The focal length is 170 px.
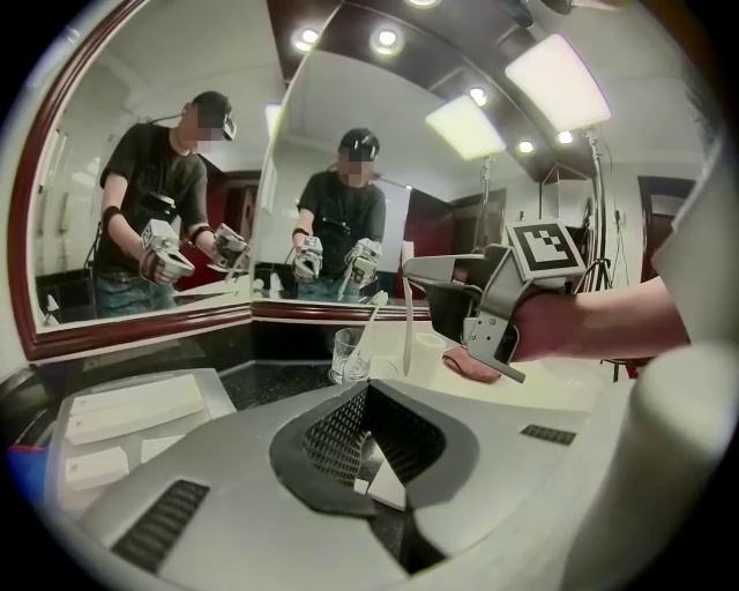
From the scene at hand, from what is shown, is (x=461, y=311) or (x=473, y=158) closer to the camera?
(x=461, y=311)

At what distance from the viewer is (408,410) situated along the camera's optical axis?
0.231 feet

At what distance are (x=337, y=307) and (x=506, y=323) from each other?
11.43 inches

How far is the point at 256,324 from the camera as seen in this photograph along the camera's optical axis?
303mm

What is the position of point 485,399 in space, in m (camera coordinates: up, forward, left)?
(-0.226, 0.286, -0.253)

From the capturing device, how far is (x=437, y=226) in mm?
1901

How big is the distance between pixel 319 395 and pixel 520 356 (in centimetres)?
17.7

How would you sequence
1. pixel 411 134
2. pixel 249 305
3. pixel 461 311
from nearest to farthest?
pixel 461 311
pixel 249 305
pixel 411 134

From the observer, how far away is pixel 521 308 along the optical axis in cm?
12.6

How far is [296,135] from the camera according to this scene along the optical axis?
4.191 feet

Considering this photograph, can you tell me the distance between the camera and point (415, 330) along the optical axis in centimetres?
43.3

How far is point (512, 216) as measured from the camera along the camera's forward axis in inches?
49.37

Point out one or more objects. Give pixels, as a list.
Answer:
- toothbrush (408, 328)

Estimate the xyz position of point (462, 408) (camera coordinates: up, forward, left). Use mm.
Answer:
(-54, 66, -45)

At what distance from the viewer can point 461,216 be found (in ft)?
6.311

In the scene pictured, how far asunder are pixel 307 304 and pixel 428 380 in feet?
0.958

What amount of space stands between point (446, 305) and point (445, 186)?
2294 mm

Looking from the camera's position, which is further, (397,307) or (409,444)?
(397,307)
